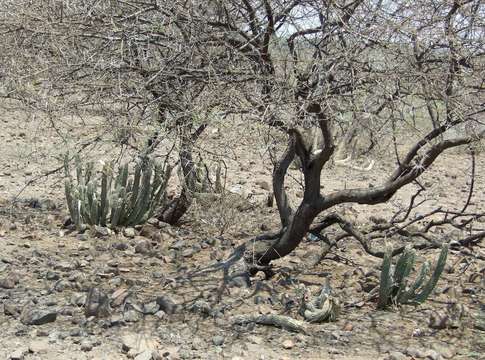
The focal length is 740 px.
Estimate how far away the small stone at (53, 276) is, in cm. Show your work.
Edges: (45, 276), (60, 276)
Real size ≈ 11.1 cm
Apparent size = 60 - 45 = 15 px
Depth = focal length · real size / apparent size = 740 · 11.1 / 15 = 547.6 cm
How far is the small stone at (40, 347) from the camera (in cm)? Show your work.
Edges: (28, 347), (49, 346)
Real size ≈ 11.6 cm
Apparent size = √((49 - 28)² + (347 - 346)²) = 21 px
Depth = focal length · real size / apparent size = 740 · 11.6 / 21 = 408.8 cm
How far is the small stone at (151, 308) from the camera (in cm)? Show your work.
Edges: (142, 308), (159, 307)
Real size ≈ 10.6 cm
Apparent size = √((159 - 142)² + (308 - 307)²) = 17 px
Depth = focal length · real size / apparent size = 740 · 10.6 / 17 = 461.4 cm
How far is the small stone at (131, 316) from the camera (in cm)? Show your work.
Edges: (122, 316), (140, 316)
Real size ≈ 10.8 cm
Apparent size = 140 - 122 = 18 px
Depth = focal length · real size / apparent size = 740 · 10.8 / 18 = 444.0 cm
